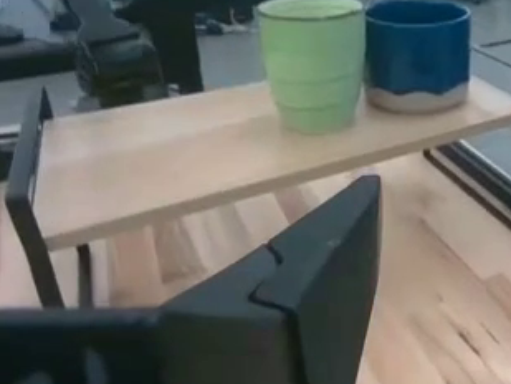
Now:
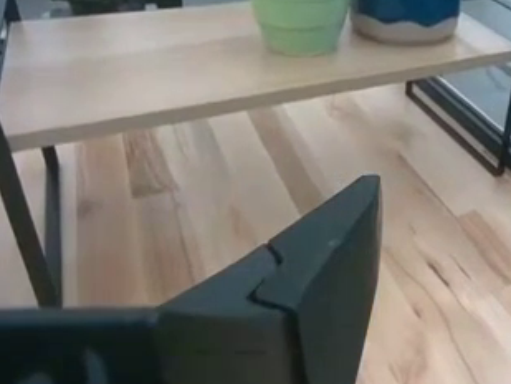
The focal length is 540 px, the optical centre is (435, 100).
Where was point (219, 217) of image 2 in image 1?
hidden
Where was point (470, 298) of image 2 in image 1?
[502, 366]
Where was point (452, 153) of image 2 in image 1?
[473, 213]
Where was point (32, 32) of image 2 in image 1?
[64, 128]
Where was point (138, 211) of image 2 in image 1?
[168, 296]
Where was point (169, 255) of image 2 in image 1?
hidden
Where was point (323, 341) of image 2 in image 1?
on the gripper
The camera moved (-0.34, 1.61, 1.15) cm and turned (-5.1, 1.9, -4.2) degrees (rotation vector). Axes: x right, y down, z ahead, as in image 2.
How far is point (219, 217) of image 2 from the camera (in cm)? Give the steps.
Same point in image 1: hidden, so can't triangulate
Estimated depth ≈ 48.0 cm
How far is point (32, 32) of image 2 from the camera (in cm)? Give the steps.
Same point in image 1: (64, 128)
Lens distortion: too large to triangulate
Estimated depth ≈ 43.7 cm
